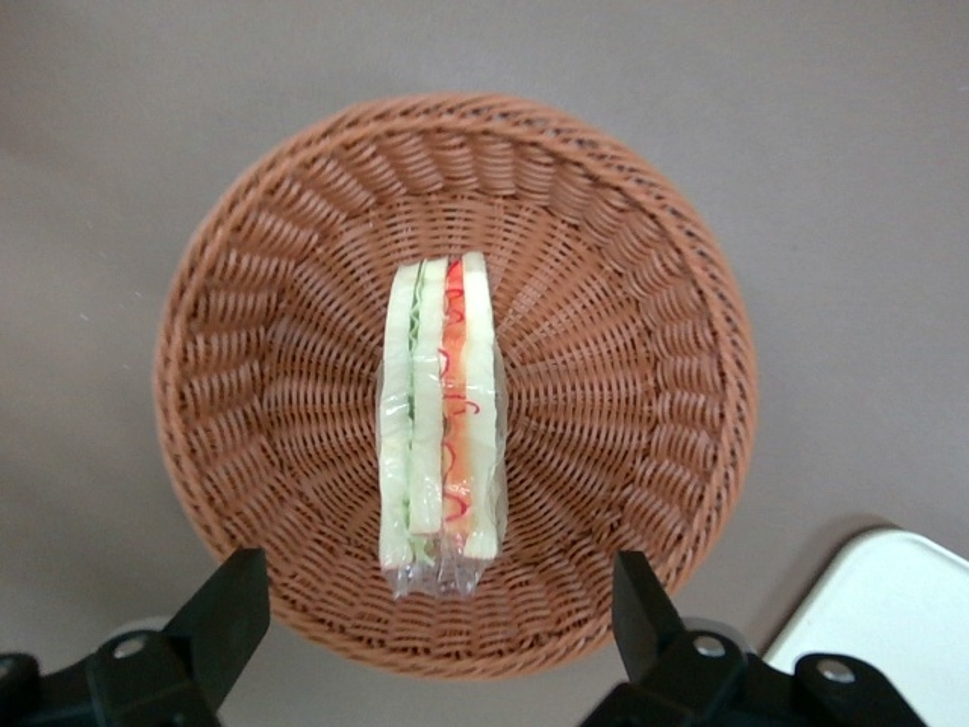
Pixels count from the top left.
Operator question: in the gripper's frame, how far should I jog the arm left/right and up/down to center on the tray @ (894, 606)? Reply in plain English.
In the gripper frame, pointing the fingers straight at the tray @ (894, 606) calls for a shift of 0.258 meters to the right and 0.119 meters down.

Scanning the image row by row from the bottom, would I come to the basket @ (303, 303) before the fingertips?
No.

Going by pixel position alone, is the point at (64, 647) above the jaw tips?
No.

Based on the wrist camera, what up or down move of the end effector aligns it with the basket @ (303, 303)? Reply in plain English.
In the tool frame, the up-or-down offset from the tool line to the basket is 0.062 meters up.

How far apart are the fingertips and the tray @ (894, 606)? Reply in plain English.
Distance from the fingertips to the tray: 0.331 meters.

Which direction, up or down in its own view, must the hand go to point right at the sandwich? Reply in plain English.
To aim directly at the sandwich, the end effector must shift, in its own camera frame, up.

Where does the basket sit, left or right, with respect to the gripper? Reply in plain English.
To bring the tool in line with the basket, nudge it left.

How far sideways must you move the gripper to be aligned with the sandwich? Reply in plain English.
Seen from the wrist camera, the sandwich is offset from the fingertips by 0.007 meters to the left.

